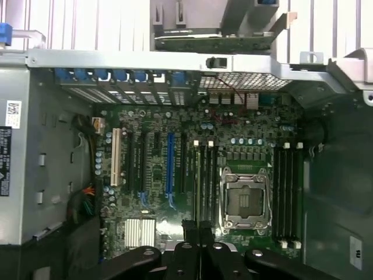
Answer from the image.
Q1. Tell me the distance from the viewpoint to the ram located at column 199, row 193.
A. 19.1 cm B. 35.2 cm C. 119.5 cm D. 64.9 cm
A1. B. 35.2 cm

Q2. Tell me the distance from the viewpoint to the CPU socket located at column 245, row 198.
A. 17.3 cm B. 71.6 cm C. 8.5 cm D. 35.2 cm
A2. D. 35.2 cm

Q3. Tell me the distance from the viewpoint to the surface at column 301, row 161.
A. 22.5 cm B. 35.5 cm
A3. B. 35.5 cm

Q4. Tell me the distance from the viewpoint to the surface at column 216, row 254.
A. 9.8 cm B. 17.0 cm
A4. A. 9.8 cm

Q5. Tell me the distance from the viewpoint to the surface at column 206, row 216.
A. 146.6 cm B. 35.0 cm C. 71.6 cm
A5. B. 35.0 cm

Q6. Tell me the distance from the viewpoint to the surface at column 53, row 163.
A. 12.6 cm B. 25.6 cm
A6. B. 25.6 cm

